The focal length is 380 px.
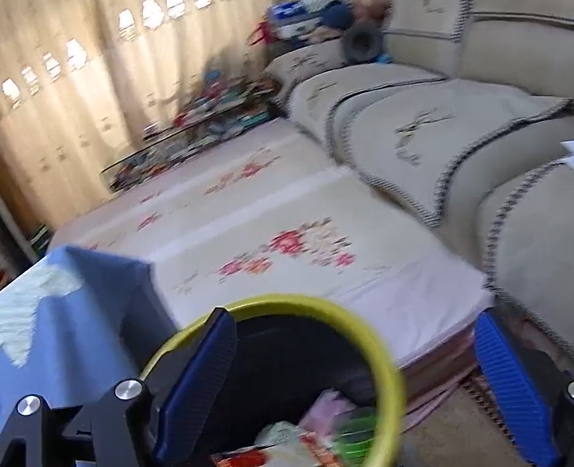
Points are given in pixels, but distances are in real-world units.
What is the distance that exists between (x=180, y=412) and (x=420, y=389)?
0.856 metres

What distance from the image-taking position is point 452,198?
0.795m

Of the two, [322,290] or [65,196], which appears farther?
[65,196]

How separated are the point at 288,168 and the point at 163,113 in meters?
1.435

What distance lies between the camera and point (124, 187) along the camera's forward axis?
2449 mm

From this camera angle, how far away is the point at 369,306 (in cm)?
90.0

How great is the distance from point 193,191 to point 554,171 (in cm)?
165.0

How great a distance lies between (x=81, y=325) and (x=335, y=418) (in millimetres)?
296

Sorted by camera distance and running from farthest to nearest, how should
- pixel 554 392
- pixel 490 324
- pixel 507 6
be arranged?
pixel 507 6 → pixel 490 324 → pixel 554 392

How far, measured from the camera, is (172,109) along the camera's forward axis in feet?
8.618

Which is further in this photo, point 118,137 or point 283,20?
point 118,137

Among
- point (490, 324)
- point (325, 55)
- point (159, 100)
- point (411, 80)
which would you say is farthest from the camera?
point (159, 100)

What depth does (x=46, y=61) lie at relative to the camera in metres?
2.137

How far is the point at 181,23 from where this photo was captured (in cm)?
231.5

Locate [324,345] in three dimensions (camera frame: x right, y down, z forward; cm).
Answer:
(3.2, 10.3, 33.6)

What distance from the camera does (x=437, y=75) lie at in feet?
4.666

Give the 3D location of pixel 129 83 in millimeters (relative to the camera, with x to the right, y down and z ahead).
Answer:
(-1195, -1059, 2444)

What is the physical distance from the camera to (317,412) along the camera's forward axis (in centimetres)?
35.9

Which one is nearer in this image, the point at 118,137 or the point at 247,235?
the point at 247,235

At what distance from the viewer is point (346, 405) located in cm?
37.0

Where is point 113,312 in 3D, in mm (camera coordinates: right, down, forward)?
(-250, 111, 490)

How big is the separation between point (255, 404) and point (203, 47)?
2.623 meters

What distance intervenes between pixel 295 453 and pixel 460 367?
64.2 cm
